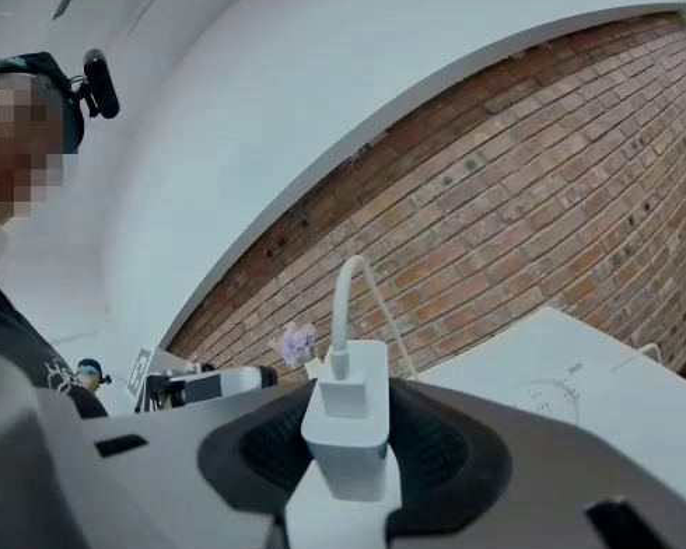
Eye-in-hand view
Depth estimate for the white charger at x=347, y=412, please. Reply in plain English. The camera sees the white charger at x=347, y=412 at a depth of 9 cm.
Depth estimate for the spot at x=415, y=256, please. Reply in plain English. The camera sees the spot at x=415, y=256 at a depth of 60 cm.
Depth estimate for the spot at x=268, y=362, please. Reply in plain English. The camera sees the spot at x=268, y=362 at a depth of 88 cm.
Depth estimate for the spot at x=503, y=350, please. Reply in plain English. The camera sees the spot at x=503, y=350 at a depth of 43 cm.
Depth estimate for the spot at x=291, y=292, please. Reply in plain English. The camera sees the spot at x=291, y=292 at a depth of 79 cm.
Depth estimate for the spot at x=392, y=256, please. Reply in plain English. The camera sees the spot at x=392, y=256 at a depth of 63 cm.
